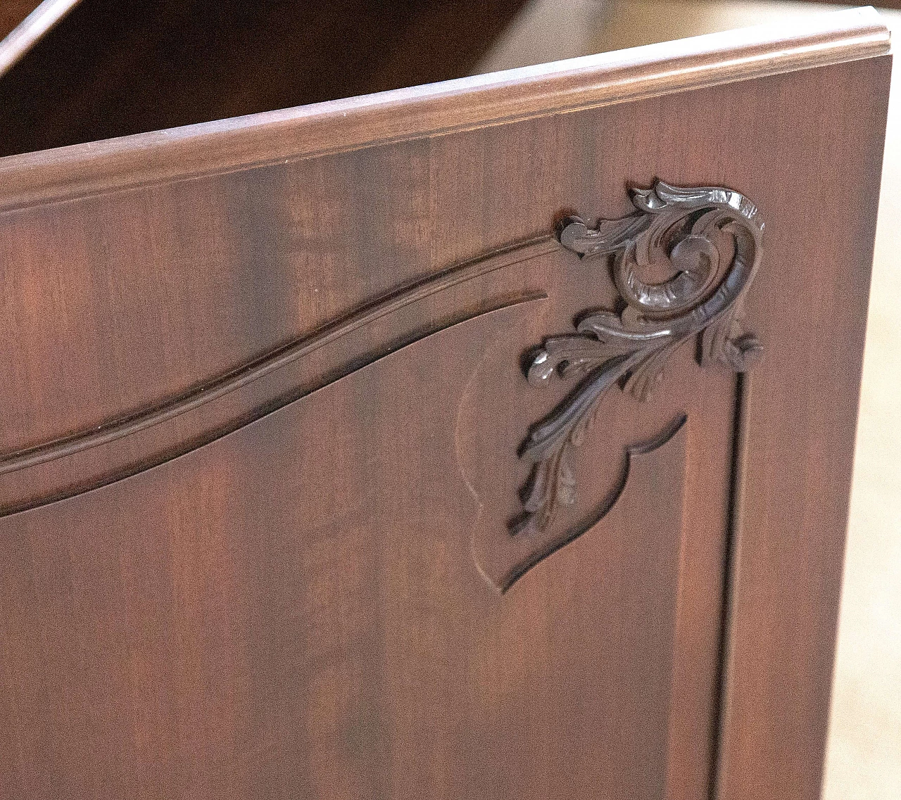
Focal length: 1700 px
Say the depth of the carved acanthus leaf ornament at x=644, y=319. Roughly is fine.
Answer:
about 678 millimeters
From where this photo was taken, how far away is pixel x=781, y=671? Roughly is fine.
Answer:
about 802 millimeters
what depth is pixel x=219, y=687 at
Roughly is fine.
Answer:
about 654 millimeters
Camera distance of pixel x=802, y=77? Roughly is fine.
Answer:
about 658 millimeters
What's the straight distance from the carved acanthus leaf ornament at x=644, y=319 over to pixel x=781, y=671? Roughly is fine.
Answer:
about 218 millimeters
